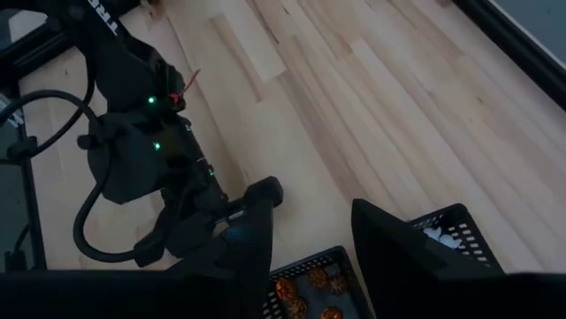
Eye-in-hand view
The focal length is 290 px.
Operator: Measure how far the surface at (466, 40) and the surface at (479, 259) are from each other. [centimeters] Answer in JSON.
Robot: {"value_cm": 28.9}
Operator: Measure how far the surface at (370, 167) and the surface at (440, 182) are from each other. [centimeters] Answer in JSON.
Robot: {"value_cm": 8.4}
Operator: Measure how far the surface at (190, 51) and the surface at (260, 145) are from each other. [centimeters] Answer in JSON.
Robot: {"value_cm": 22.5}
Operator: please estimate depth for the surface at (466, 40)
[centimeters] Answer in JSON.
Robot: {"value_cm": 39.0}
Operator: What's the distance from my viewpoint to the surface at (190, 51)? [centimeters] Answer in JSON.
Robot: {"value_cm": 49.3}
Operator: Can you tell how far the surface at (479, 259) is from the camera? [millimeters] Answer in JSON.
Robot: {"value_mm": 283}
